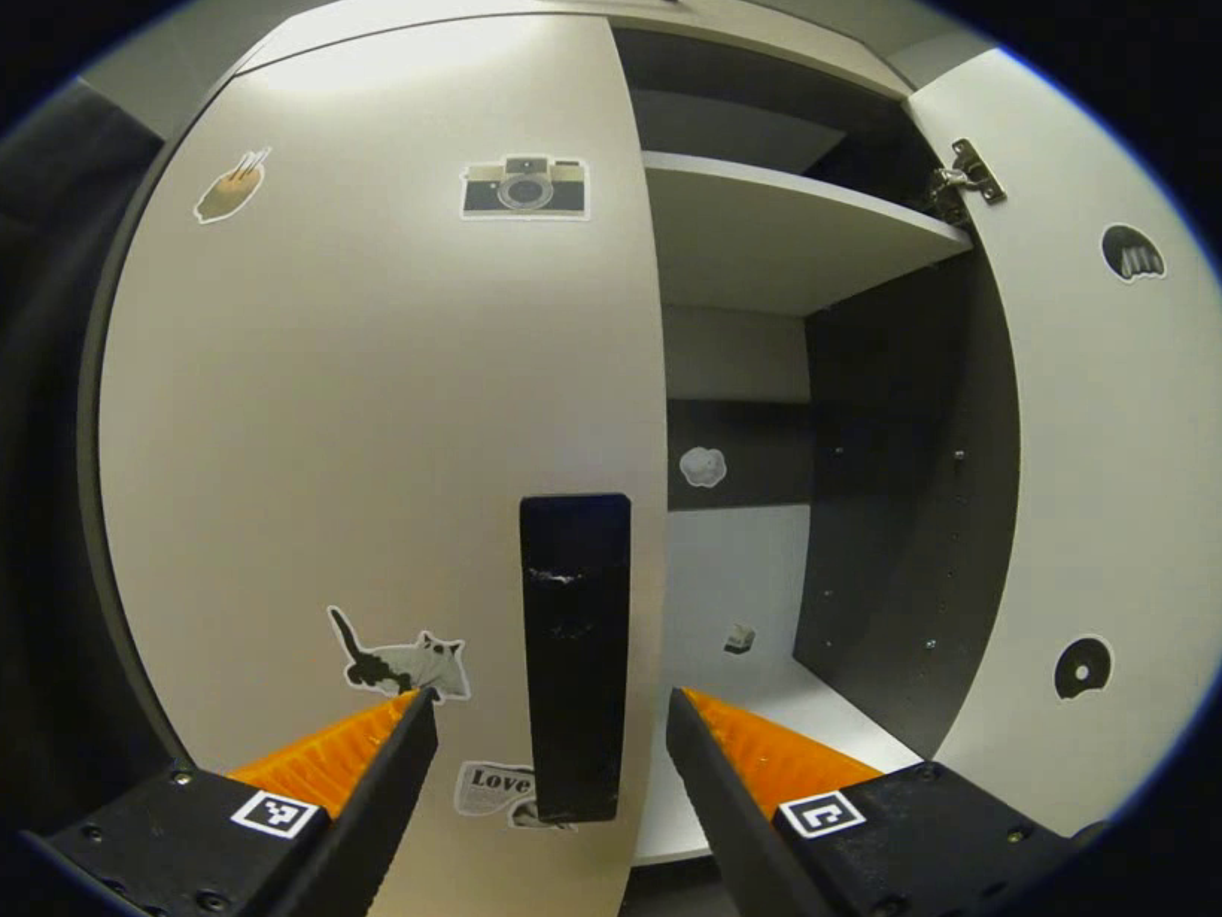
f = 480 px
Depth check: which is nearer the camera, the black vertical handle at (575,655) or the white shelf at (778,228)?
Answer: The black vertical handle.
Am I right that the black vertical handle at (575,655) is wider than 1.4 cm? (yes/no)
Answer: Yes.
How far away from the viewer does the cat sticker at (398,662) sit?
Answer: 16.5 cm.
